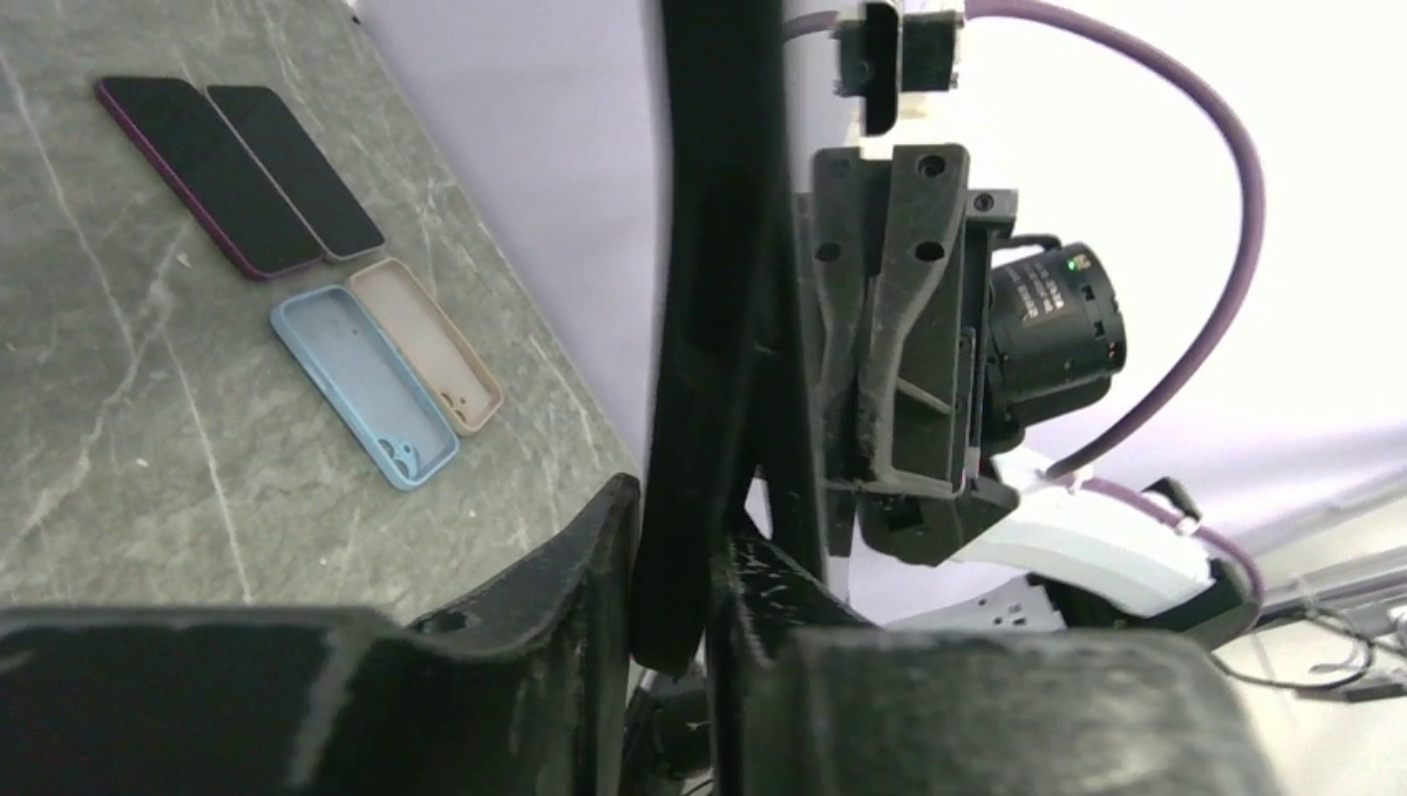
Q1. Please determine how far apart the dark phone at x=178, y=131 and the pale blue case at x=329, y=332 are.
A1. About 155 mm.

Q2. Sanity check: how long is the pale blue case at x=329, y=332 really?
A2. Somewhere around 154 mm.

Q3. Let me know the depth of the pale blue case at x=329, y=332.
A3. Maybe 501 mm.

